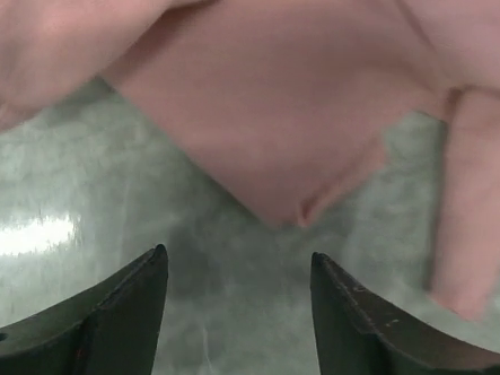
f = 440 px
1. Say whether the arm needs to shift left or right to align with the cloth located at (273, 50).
Right.
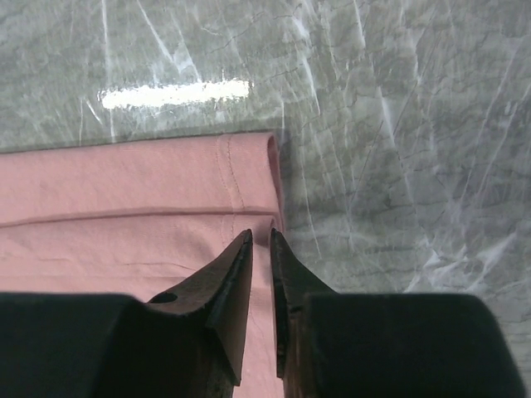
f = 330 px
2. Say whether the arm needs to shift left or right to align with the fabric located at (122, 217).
Left.
